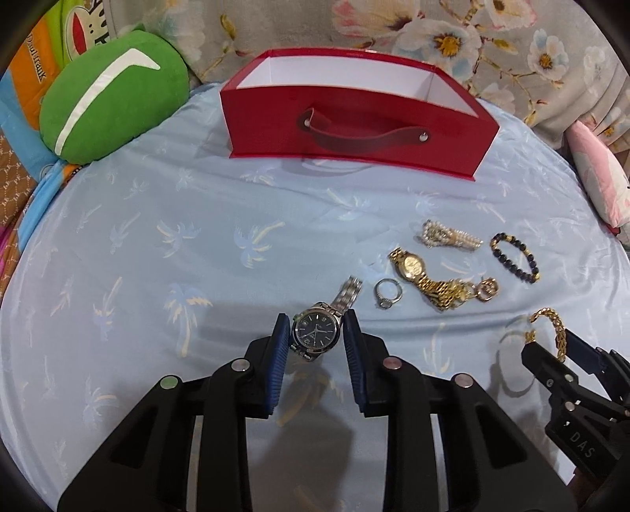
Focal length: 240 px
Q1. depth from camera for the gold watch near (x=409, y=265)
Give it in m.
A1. 0.177

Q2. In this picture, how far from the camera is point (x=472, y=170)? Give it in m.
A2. 0.260

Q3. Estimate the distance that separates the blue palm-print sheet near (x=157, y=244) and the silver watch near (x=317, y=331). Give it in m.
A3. 0.169

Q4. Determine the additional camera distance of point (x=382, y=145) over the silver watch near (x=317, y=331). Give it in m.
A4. 0.110

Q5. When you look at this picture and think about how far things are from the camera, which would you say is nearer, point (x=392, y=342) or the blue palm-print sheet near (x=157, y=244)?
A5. point (x=392, y=342)

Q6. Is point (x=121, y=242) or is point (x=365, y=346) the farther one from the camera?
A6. point (x=121, y=242)

